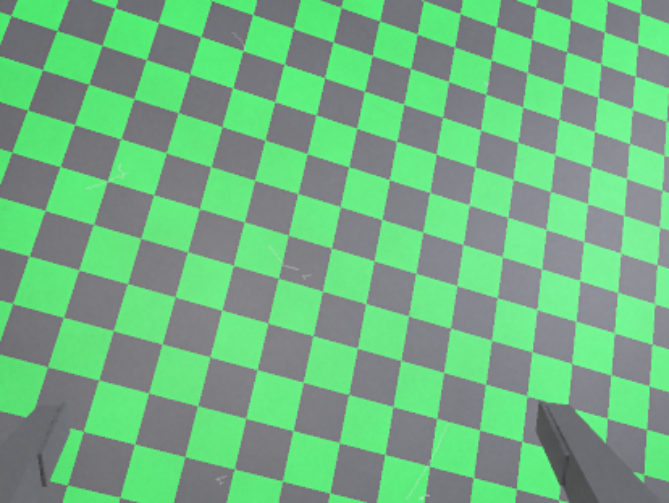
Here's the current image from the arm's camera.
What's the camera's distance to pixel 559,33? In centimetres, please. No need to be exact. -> It's about 44 centimetres away.
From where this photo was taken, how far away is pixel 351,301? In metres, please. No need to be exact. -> Pixel 351,301 sits about 0.36 metres away.
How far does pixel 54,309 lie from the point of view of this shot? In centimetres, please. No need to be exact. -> Roughly 32 centimetres from the viewpoint.
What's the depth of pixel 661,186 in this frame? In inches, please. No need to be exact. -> Close to 17 inches.
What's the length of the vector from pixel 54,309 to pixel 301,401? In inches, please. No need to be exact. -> About 4 inches.
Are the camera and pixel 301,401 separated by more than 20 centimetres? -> yes
